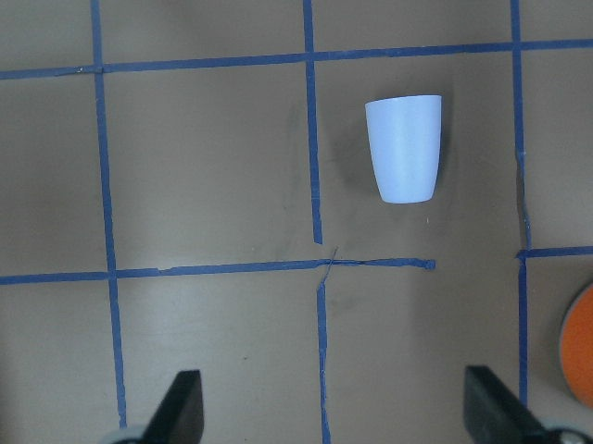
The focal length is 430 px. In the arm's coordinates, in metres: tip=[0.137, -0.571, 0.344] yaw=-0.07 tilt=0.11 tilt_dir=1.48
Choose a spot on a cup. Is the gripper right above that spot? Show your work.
Cup: pixel (402, 124)
Spot straight below the gripper: (311, 273)
Error right in the image ≈ 0.093 m
Error up in the image ≈ 0.156 m
Image right, in the arm's axes = (cos(yaw), sin(yaw)) = (cos(-0.07), sin(-0.07)) = (0.998, -0.070)
Image up, in the arm's axes = (-sin(yaw), cos(yaw)) = (0.070, 0.998)
Move = error right × image right + error up × image up = 0.093 × (0.998, -0.070) + 0.156 × (0.070, 0.998) = (0.104, 0.149) m
Goal = tip + move = (0.137, -0.571) + (0.104, 0.149) = (0.241, -0.422) m
Length of the move = √(0.104² + 0.149²) = 0.182 m
Lined up (within 0.02 m)? 0.182 ≥ 0.02, so no
